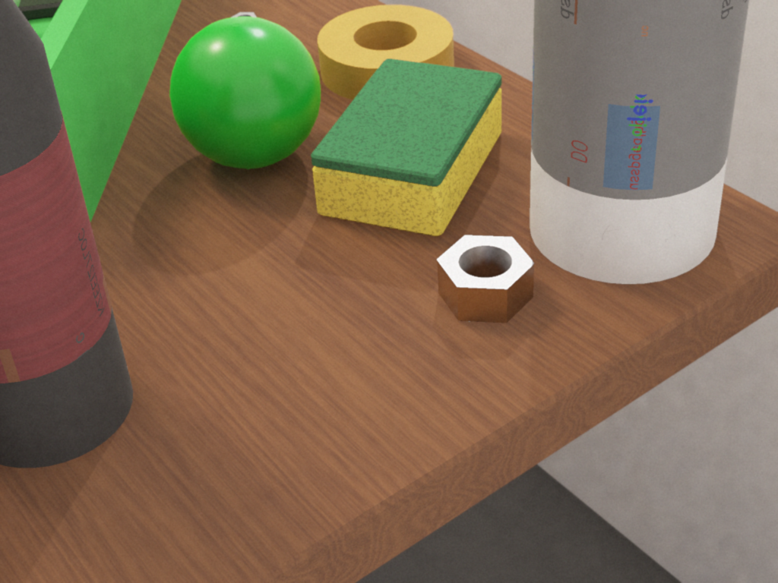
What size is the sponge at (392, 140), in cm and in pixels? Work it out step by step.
Actual size ≈ 7.2 cm
Edges: (330, 129), (485, 158)
Size in the image = √((485 - 330)² + (158 - 129)²) = 158 px
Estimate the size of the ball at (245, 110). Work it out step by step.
Actual size ≈ 6.5 cm
Edges: (245, 17), (245, 168)
Size in the image = 168 - 17 = 151 px
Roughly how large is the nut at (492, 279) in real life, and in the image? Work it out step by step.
Actual size ≈ 3.6 cm
Edges: (438, 277), (533, 281)
Size in the image = √((533 - 438)² + (281 - 277)²) = 95 px
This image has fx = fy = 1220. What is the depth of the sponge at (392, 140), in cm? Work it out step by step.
Distance from the camera = focal length × actual size / size in the image = 1220 × 7.2 / 158 = 55.6 cm
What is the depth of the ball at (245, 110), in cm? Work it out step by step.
Distance from the camera = focal length × actual size / size in the image = 1220 × 6.5 / 151 = 52.5 cm
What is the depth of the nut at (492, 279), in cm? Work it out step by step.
Distance from the camera = focal length × actual size / size in the image = 1220 × 3.6 / 95 = 46.2 cm
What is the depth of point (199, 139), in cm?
52.7
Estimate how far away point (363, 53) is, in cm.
59.7
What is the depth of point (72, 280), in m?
0.39
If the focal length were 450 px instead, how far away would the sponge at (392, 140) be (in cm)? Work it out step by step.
Distance from the camera = focal length × actual size / size in the image = 450 × 7.2 / 158 = 20.5 cm
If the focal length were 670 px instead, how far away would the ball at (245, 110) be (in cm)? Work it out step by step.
Distance from the camera = focal length × actual size / size in the image = 670 × 6.5 / 151 = 28.8 cm
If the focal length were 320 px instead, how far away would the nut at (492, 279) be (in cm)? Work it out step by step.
Distance from the camera = focal length × actual size / size in the image = 320 × 3.6 / 95 = 12.1 cm
